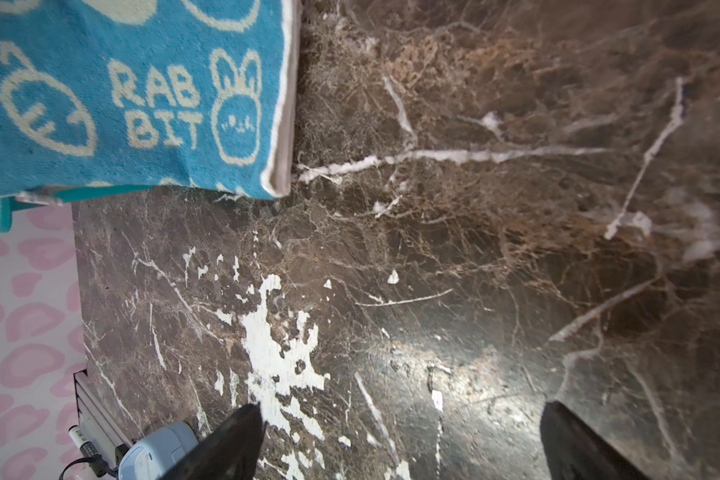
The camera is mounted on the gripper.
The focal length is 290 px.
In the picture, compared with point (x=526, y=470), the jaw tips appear higher.
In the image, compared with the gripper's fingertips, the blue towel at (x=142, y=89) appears higher.
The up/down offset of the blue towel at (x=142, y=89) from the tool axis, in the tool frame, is 9 centimeters up.
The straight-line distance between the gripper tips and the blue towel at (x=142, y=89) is 26 centimeters.
